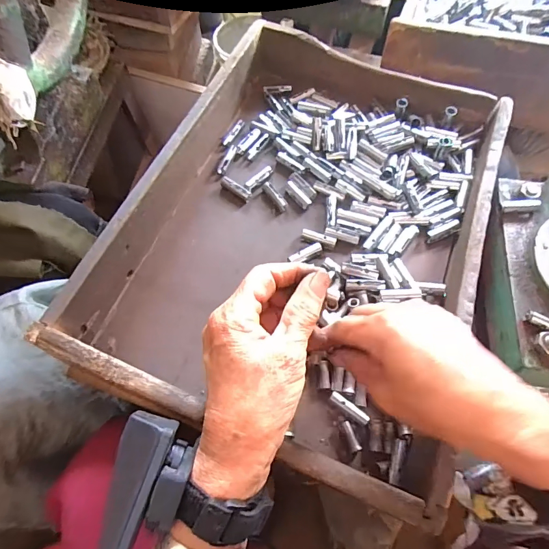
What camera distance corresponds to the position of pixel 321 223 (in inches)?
16.88

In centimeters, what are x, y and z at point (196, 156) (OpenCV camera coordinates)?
(-8.8, -13.4, 44.1)

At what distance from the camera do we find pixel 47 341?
28.4 centimetres

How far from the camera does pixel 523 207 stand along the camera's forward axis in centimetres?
40.2

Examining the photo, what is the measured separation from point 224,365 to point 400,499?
148 mm

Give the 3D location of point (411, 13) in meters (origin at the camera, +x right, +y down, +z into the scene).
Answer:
(0.208, -0.396, 0.590)

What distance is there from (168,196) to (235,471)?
28.6 centimetres

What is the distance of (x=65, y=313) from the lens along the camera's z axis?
0.308m

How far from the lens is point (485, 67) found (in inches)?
19.13

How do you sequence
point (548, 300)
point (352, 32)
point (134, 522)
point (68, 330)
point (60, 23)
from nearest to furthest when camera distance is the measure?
point (134, 522) < point (68, 330) < point (548, 300) < point (60, 23) < point (352, 32)

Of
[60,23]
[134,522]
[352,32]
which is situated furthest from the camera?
[352,32]

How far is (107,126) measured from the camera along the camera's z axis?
24.46 inches

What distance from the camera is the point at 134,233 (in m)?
0.368

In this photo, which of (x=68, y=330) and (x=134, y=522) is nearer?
(x=134, y=522)

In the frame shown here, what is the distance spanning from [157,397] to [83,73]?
500 millimetres

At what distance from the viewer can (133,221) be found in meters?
0.356

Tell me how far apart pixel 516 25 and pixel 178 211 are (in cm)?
51.1

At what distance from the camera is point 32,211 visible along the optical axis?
45.1 centimetres

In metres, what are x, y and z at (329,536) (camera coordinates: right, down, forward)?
(0.092, 0.438, 0.648)

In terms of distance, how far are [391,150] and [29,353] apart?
42.9 cm

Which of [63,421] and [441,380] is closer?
[441,380]

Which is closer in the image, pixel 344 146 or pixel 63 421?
pixel 63 421

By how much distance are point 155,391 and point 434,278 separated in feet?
0.931
